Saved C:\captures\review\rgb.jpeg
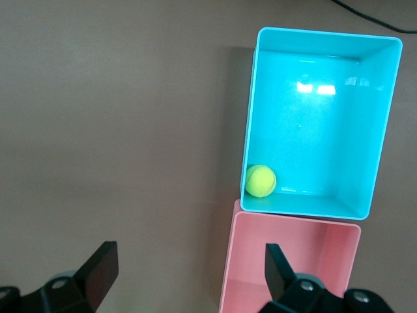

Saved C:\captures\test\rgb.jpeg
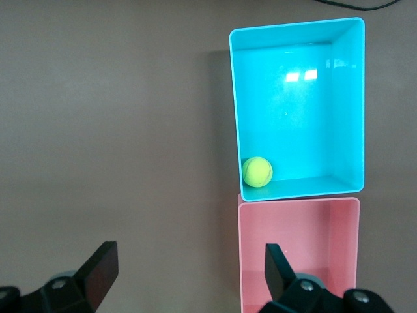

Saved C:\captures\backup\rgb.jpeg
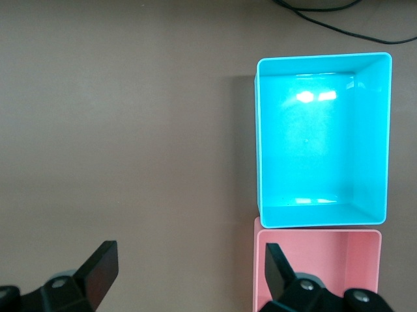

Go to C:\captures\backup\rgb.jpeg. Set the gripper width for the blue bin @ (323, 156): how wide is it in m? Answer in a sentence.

The span of the blue bin @ (323, 156) from edge to edge is 0.244m.

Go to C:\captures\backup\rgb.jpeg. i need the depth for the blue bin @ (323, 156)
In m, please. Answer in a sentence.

Relative to the camera, the blue bin @ (323, 156) sits at a depth of 0.569m.

